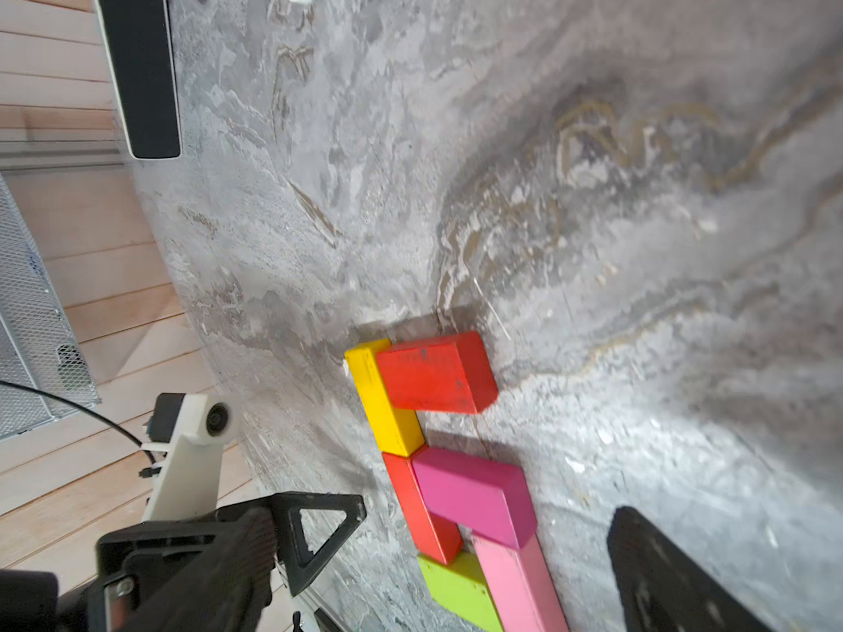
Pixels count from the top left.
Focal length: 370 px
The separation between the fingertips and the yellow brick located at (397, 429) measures 107 millimeters.
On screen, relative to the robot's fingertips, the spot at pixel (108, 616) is lower.
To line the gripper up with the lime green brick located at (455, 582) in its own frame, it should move 6 millimeters to the right and 127 millimeters down.
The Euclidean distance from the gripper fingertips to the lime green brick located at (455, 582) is 141 millimeters.
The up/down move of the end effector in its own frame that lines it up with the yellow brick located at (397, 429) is 49 millimeters down.
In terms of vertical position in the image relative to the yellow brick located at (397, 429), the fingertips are further down.
